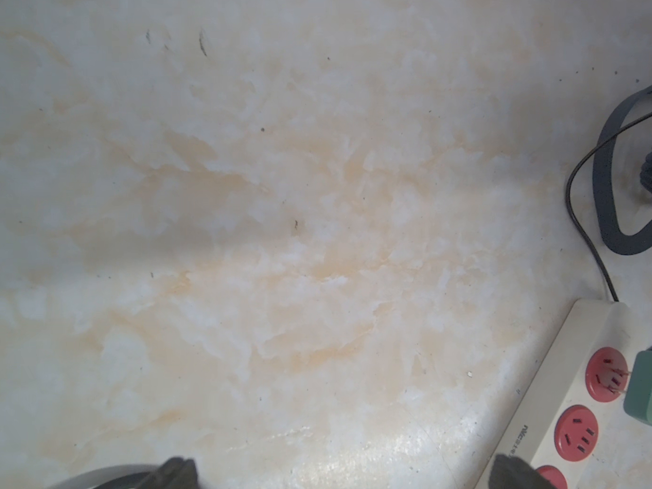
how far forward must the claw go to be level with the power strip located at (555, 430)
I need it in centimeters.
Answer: About 8.8 centimeters, forward only.
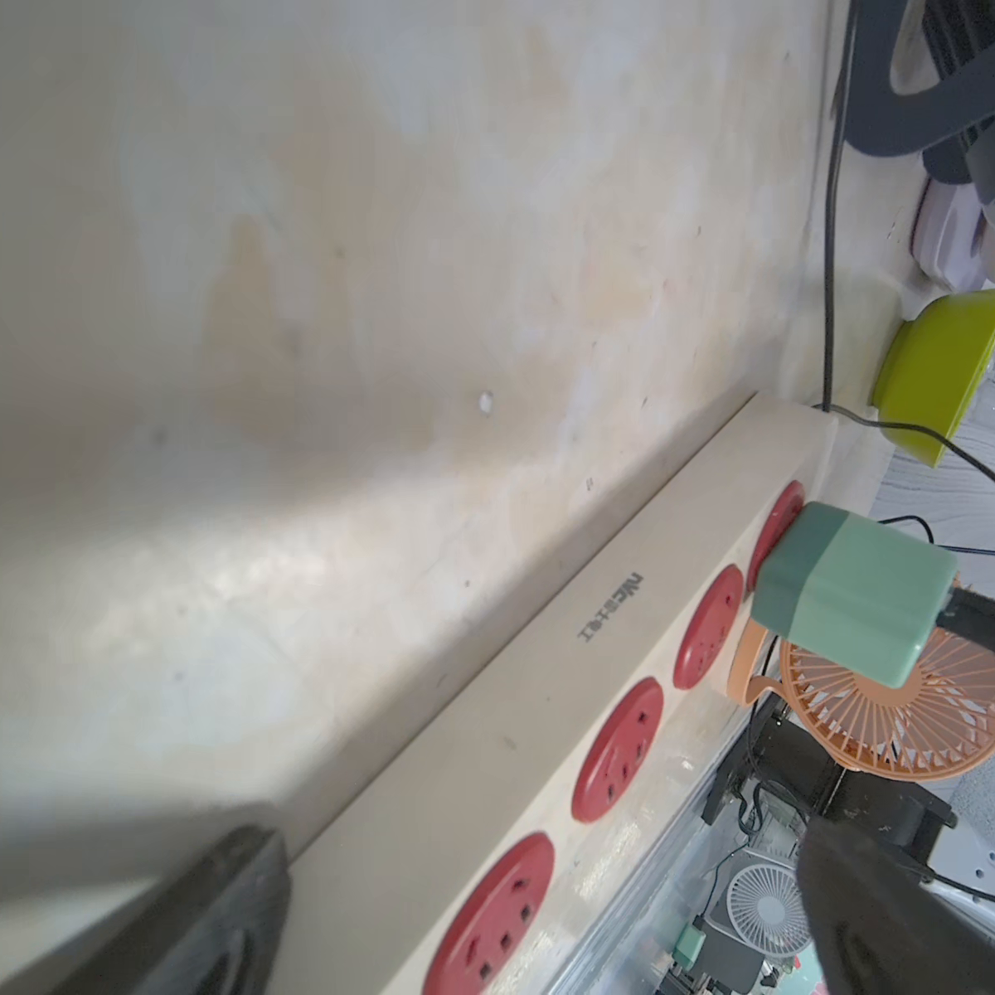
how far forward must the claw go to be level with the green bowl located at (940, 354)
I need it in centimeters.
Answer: About 28.4 centimeters, forward only.
